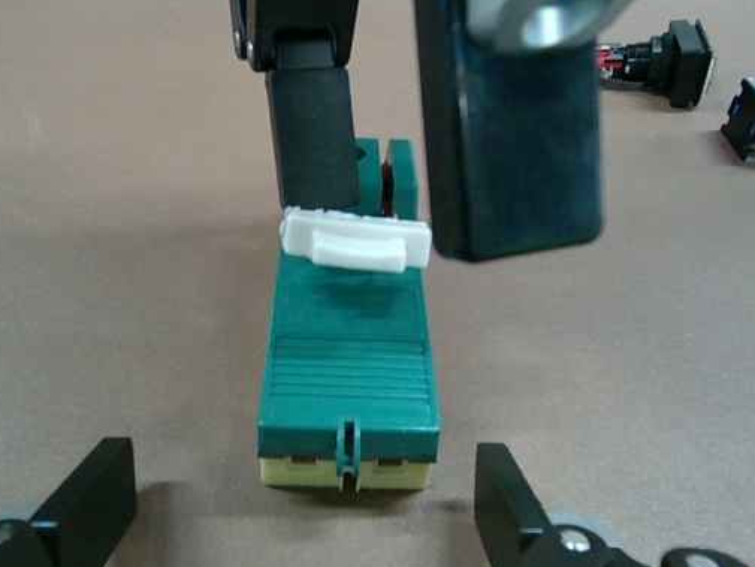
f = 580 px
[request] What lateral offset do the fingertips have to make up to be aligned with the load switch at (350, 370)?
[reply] Roughly 1.3 cm right.
